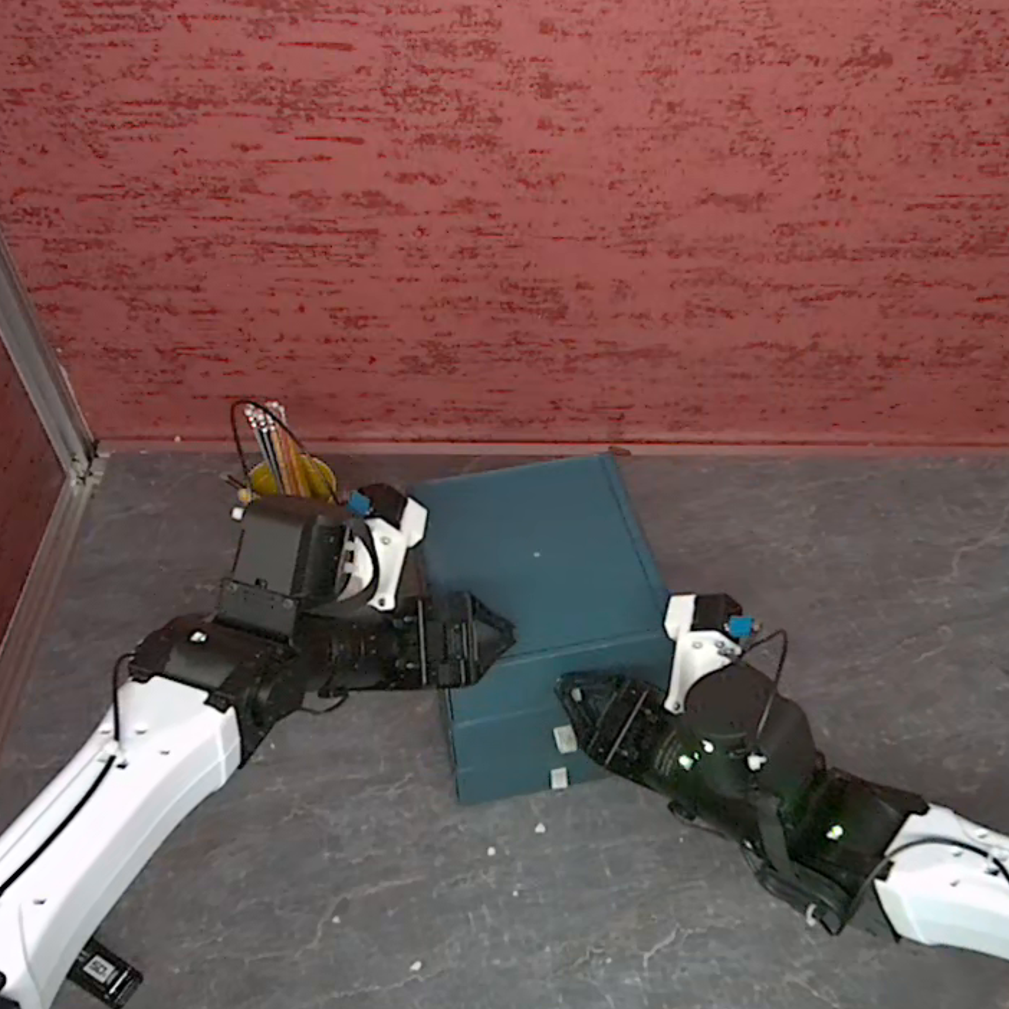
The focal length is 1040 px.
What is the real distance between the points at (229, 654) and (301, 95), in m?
0.58
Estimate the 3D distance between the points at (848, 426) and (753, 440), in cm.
11.4
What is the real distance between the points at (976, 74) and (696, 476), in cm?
49.5
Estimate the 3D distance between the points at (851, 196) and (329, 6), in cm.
51.3
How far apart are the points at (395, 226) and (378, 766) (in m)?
0.53
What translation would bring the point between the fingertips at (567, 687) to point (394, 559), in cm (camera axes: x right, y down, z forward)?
-12.5, -10.0, -6.9
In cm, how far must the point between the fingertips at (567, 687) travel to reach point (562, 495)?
17.9
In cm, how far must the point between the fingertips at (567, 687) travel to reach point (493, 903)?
22.2
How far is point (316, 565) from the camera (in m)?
0.64
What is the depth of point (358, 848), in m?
0.92
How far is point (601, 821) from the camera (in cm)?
93.8
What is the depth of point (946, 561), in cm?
114.1
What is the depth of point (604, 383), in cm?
120.2
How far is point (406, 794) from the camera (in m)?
0.95
